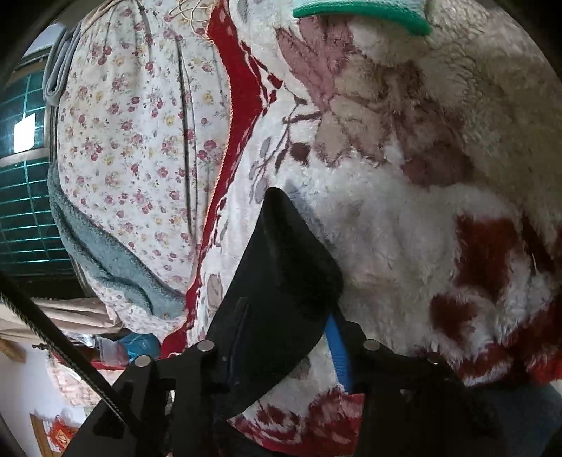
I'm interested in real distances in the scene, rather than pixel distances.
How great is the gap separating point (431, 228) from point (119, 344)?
1.504m

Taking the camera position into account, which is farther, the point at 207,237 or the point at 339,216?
the point at 207,237

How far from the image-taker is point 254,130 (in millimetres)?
263

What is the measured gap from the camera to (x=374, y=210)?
0.111m

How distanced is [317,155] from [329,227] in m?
0.059

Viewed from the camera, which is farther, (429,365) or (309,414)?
(309,414)

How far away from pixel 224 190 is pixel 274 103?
0.177 meters

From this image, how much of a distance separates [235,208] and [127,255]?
539 millimetres

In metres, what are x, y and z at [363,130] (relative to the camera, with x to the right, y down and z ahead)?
(0.051, -0.076, 0.116)

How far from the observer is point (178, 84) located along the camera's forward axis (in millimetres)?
282

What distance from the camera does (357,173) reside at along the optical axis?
12.1cm

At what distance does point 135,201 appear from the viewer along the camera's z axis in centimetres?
47.0

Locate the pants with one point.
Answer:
[281, 274]

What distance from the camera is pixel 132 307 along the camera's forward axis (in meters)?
0.826

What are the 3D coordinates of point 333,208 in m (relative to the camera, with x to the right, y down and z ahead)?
(0.032, -0.026, 0.135)

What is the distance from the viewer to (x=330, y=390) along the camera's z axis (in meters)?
0.129

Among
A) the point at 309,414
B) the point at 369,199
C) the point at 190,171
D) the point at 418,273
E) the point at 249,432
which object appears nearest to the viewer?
the point at 418,273

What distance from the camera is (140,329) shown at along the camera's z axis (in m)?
0.942
